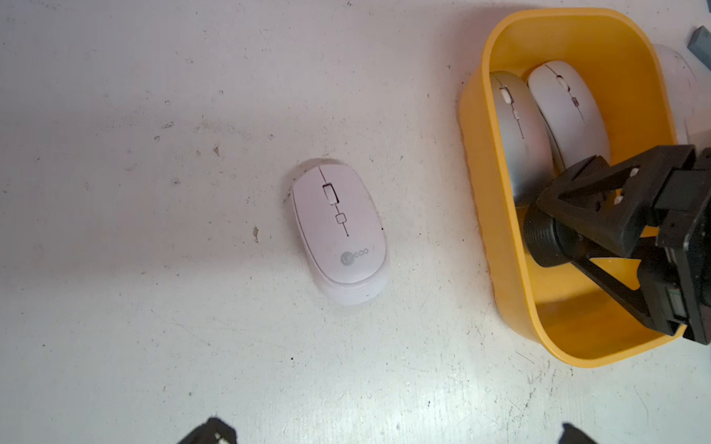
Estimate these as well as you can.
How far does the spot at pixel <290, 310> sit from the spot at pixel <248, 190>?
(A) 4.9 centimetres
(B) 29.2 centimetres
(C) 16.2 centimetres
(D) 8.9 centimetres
D
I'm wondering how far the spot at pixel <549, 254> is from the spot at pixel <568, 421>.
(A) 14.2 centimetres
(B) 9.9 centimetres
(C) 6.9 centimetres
A
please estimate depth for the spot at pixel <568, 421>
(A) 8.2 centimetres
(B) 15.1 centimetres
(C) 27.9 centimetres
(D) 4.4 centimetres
C
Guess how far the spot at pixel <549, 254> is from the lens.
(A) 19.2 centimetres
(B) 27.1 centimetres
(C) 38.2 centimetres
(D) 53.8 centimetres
B
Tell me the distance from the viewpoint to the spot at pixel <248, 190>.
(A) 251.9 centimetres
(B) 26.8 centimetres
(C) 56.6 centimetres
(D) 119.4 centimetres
B
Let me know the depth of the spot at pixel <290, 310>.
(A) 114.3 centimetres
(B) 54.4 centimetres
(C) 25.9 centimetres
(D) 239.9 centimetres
C
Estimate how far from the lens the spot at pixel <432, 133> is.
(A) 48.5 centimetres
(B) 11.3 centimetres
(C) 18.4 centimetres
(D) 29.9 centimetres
D
